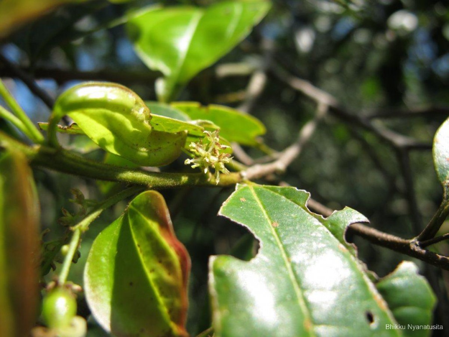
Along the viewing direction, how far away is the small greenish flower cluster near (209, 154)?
12.2 centimetres
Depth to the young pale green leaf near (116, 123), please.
11.3 centimetres
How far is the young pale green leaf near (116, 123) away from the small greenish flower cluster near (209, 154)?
2.1 centimetres
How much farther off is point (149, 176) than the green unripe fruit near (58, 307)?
2.2 centimetres
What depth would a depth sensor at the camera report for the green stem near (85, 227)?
10.6 centimetres
